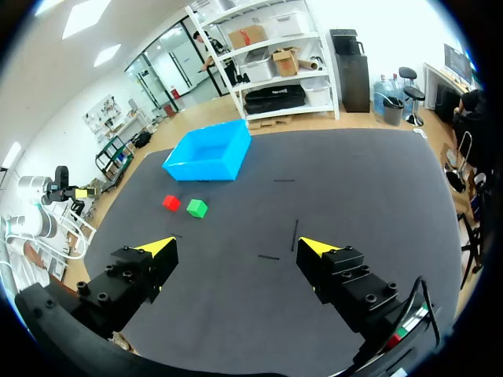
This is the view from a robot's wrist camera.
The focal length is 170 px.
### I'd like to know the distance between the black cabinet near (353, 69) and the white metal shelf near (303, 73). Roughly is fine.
Approximately 57 cm

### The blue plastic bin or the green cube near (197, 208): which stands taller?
The blue plastic bin

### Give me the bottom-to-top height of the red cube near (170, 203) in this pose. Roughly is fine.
Approximately 3 cm

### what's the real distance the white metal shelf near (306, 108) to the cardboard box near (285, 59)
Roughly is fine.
Approximately 62 cm

